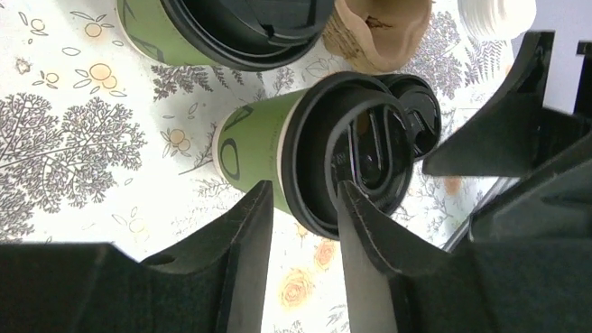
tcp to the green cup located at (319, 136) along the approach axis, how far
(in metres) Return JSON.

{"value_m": 0.035}

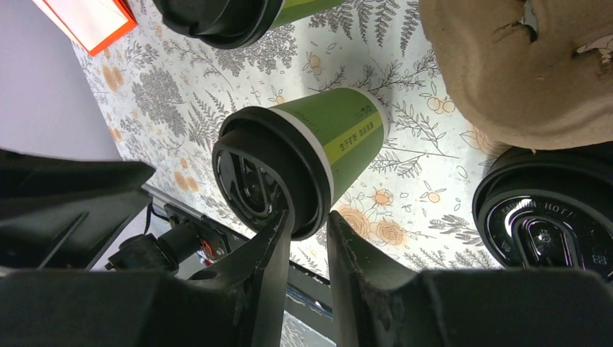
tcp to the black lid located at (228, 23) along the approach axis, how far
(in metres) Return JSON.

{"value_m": 0.063}

